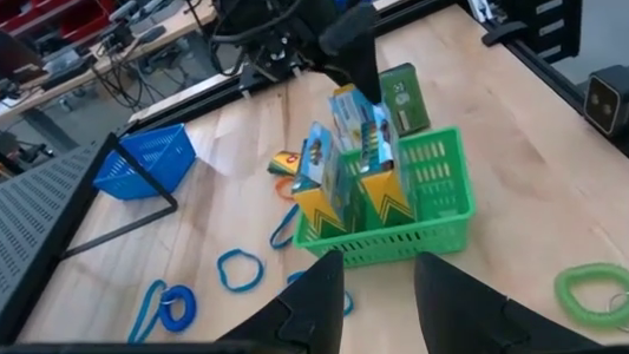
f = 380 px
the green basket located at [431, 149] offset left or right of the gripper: 7 cm to the right
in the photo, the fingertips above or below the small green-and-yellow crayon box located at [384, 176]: below
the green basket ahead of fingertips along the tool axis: 27 cm
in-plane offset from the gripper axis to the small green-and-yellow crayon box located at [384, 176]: 2 cm to the right, 2 cm down
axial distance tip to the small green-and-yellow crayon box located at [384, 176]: 18 cm
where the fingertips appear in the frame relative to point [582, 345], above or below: above
